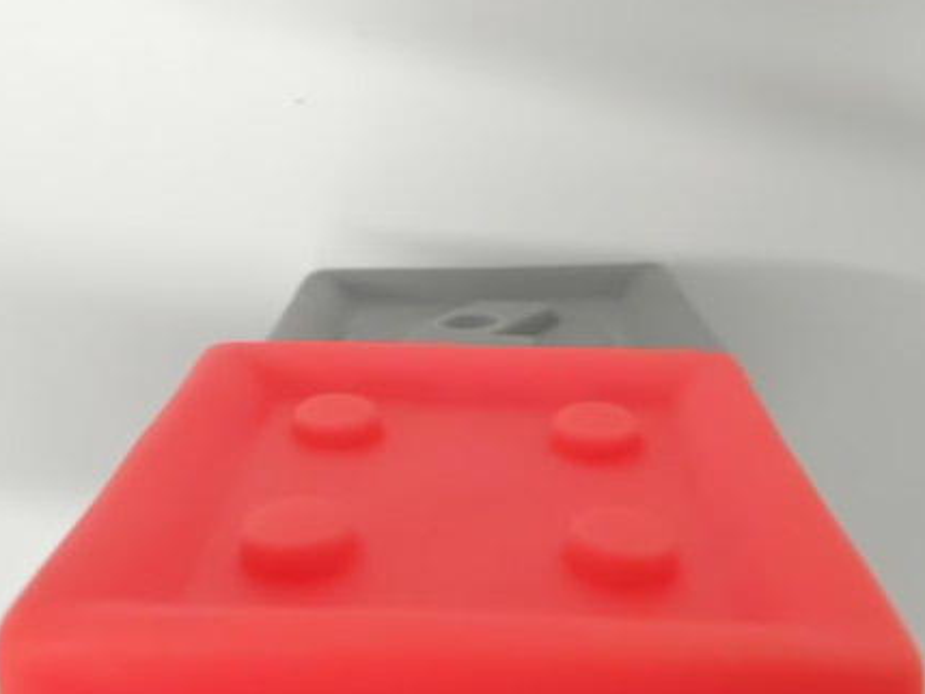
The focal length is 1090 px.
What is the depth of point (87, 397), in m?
0.171
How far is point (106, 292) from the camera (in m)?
0.167
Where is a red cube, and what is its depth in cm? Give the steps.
Pixel: (397, 606)
Edge pixels: (18, 604), (887, 604)
Size in pixels = 887 − 18 = 869 px
Physical size ≈ 5.7 cm
Depth = focal length × physical size / size in pixels = 1090 × 5.7 / 869 = 7.1 cm
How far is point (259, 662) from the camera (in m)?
0.067
